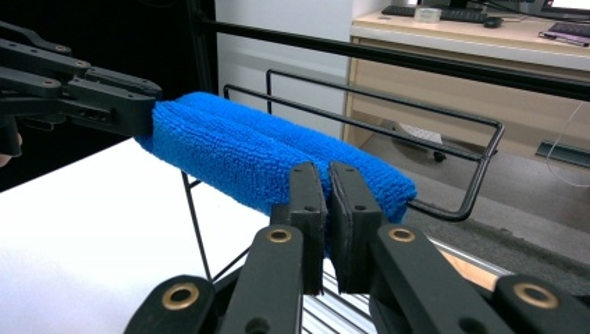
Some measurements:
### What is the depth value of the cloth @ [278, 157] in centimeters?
11.4 cm.

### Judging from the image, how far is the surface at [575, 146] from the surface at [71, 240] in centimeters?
146.1 cm.

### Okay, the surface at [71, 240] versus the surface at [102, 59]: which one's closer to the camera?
The surface at [71, 240].

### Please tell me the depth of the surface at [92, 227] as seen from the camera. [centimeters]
46.9 cm.

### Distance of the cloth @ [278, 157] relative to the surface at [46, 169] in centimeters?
170.8 cm.

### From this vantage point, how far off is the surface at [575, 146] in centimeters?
105.3 cm.

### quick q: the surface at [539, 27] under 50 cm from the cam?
No.

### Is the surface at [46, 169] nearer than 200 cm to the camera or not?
Yes.

